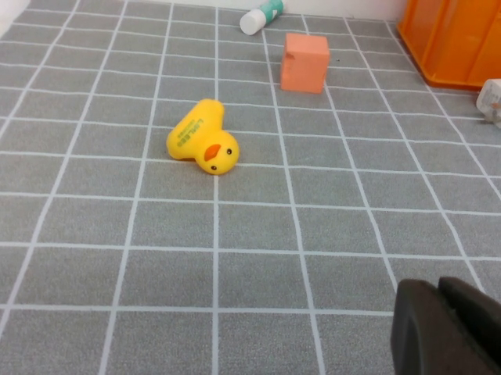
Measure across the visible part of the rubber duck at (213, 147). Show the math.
Real size ≈ 4.9 cm
Opposite edges: (184, 118), (232, 166)
Size in pixels = √((232 - 184)² + (166 - 118)²) = 68 px
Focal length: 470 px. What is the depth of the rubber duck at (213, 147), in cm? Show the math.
Depth = focal length · real size / size in pixels = 470 · 4.9 / 68 = 33.9 cm
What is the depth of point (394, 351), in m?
0.11
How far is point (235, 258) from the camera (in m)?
0.28
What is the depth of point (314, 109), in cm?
42.4
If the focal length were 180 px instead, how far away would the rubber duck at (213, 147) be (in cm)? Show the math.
Depth = focal length · real size / size in pixels = 180 · 4.9 / 68 = 13.0 cm
